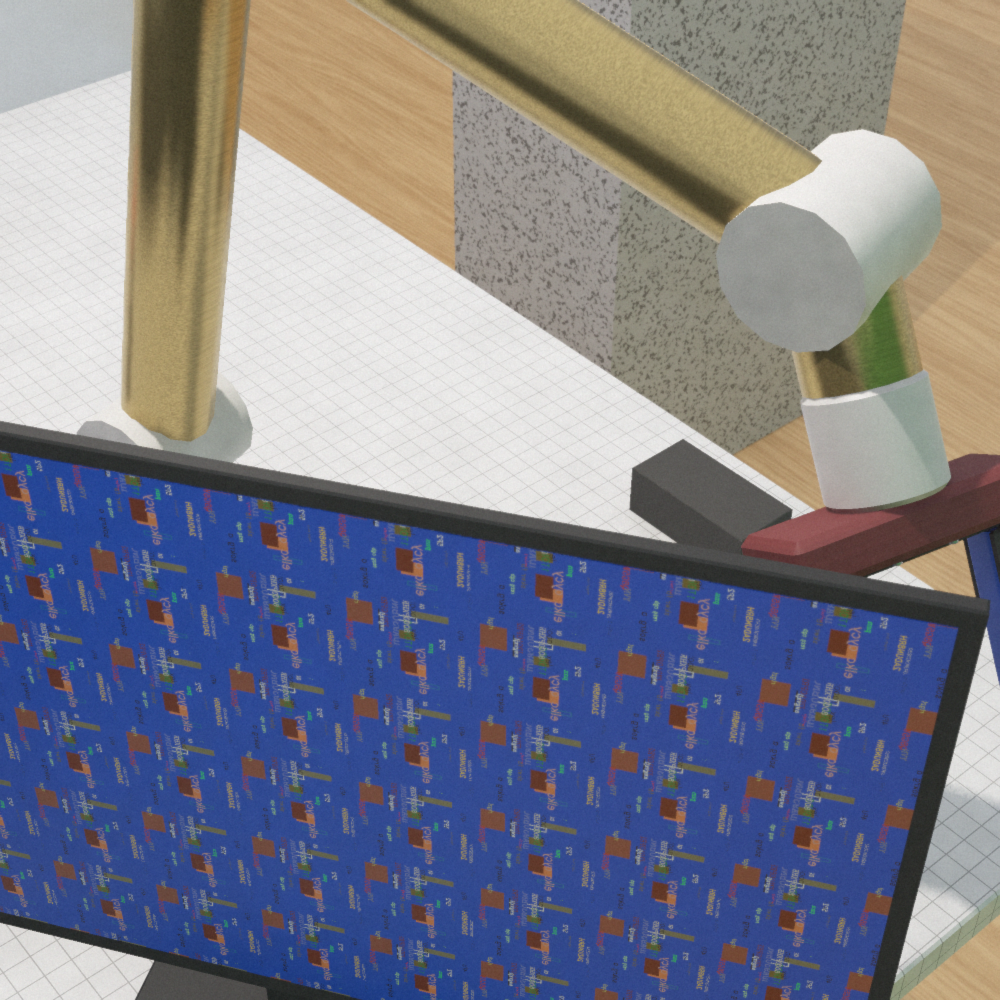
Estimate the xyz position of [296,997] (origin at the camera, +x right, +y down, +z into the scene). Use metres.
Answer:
(-0.103, 0.252, 0.876)

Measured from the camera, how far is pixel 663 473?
48.34 inches

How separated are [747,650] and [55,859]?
388mm

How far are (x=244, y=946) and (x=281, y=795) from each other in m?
0.124

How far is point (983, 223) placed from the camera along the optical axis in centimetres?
316.3

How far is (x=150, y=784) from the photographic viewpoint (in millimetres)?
778

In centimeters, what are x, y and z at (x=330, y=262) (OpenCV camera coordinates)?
(-14.8, -20.7, 151.2)

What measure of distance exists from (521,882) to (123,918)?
22.4 centimetres

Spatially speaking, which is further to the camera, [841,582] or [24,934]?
[24,934]

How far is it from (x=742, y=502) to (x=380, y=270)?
17.77 inches

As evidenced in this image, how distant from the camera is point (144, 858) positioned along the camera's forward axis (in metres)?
0.817

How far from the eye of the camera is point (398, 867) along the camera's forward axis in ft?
2.519

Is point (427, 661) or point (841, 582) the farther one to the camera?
point (427, 661)

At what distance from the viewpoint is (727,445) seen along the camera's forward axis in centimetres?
261.1

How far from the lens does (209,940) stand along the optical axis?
846 mm

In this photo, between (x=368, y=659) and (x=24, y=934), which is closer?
(x=368, y=659)

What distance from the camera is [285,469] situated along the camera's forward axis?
1.293 metres
